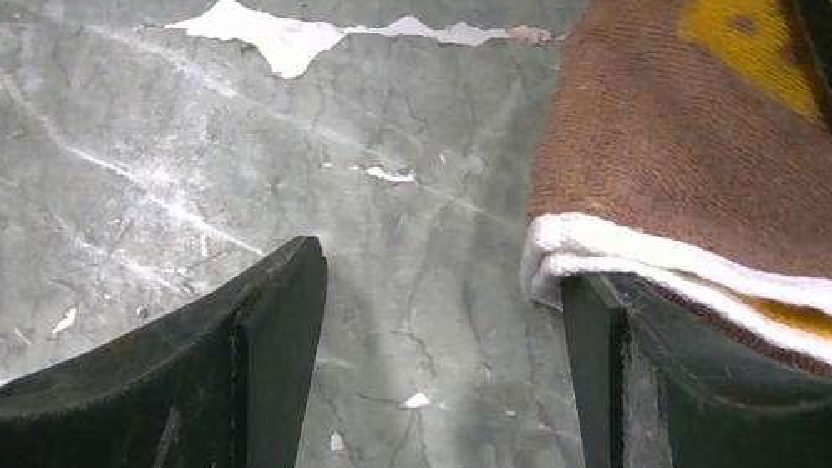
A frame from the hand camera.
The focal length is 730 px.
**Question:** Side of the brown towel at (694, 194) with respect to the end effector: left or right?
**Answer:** right

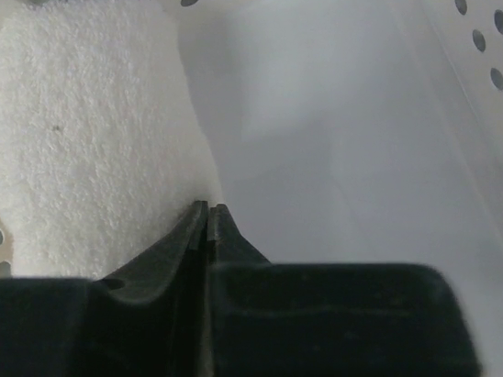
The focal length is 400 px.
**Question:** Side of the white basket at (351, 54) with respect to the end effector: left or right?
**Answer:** right

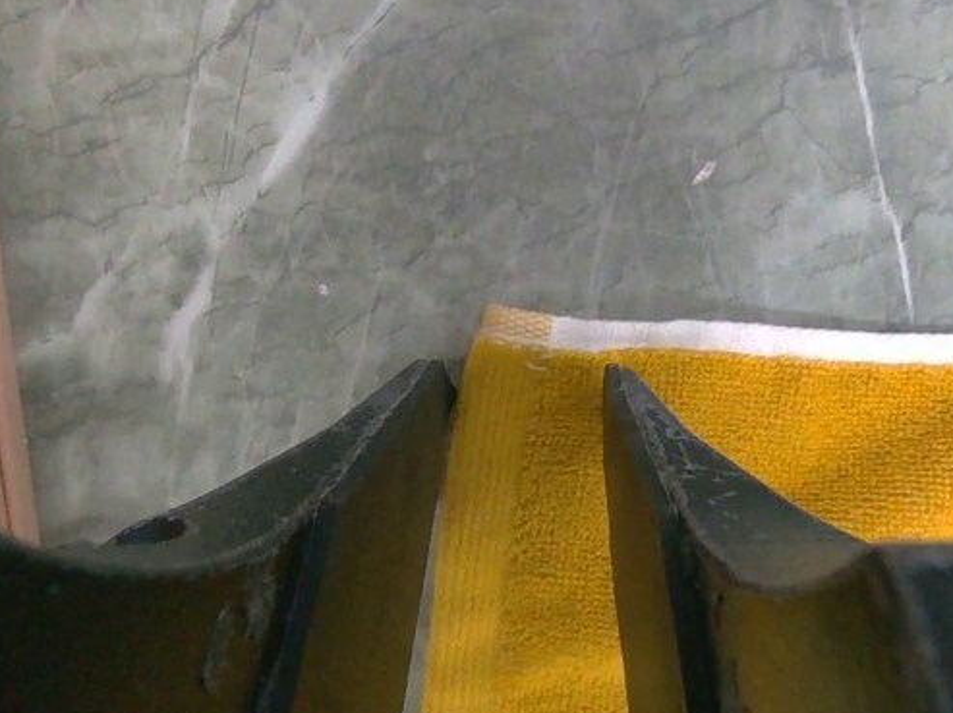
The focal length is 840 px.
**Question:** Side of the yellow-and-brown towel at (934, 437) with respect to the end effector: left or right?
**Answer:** right

